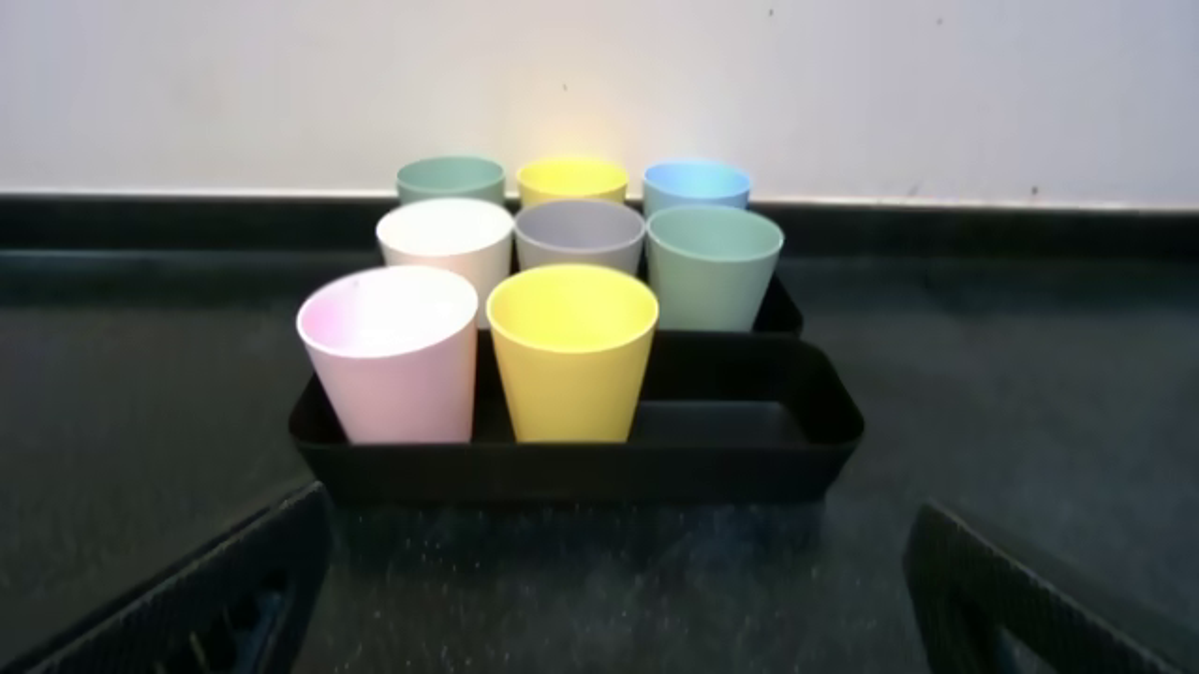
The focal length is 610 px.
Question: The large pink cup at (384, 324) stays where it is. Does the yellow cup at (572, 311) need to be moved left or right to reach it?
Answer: Left

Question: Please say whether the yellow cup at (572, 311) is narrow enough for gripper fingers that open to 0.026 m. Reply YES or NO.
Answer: NO

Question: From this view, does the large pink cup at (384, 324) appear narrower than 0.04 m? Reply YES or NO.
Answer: NO

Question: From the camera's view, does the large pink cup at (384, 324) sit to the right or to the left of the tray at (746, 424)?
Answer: Left

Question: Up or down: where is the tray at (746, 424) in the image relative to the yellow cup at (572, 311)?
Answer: Down

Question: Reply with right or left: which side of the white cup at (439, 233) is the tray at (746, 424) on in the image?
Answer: Right

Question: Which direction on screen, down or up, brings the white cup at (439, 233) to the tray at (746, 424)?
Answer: Down

